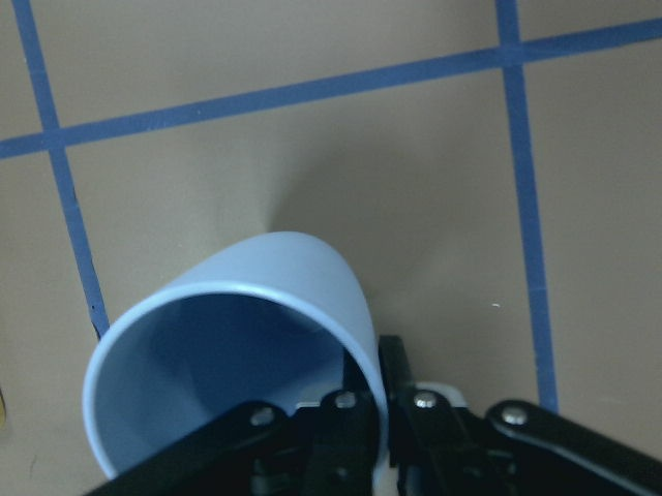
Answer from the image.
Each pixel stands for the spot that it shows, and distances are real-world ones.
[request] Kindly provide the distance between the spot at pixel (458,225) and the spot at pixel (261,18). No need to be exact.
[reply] About 143 mm
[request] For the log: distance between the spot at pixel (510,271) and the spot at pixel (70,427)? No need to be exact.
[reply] About 273 mm
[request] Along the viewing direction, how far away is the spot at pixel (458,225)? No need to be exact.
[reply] About 250 mm
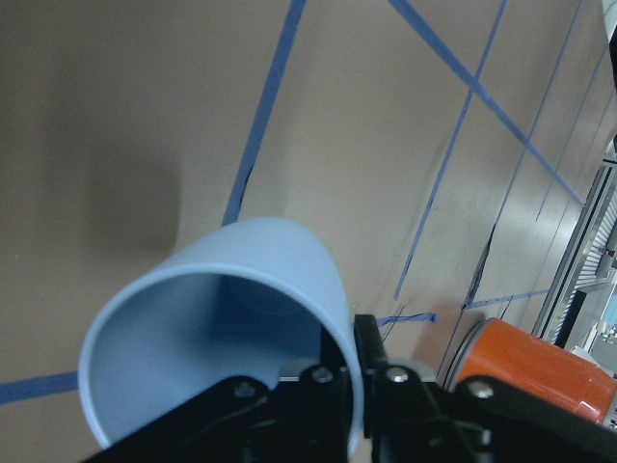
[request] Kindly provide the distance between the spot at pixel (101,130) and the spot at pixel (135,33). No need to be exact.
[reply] About 40 mm
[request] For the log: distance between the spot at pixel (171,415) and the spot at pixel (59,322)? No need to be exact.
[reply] About 123 mm
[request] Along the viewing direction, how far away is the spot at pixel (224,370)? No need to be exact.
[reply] About 187 mm
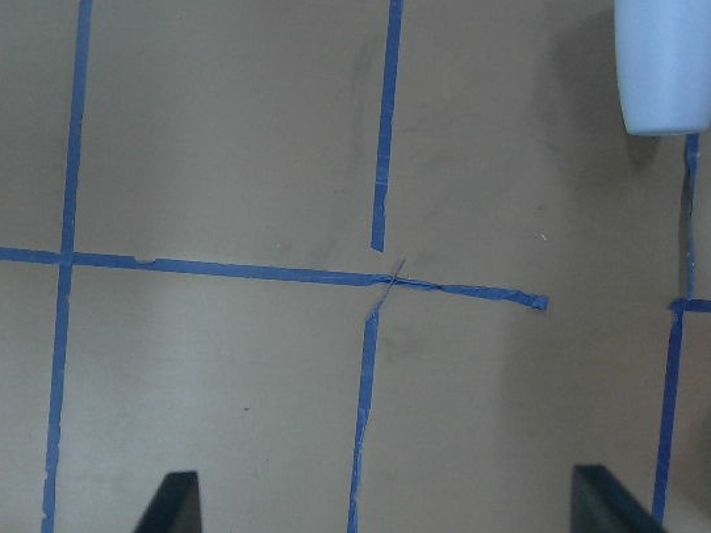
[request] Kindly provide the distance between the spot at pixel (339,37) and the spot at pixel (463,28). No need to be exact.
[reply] About 96 mm
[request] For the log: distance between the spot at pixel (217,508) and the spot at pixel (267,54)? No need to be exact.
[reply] About 361 mm
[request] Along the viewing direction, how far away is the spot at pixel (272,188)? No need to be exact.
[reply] About 477 mm
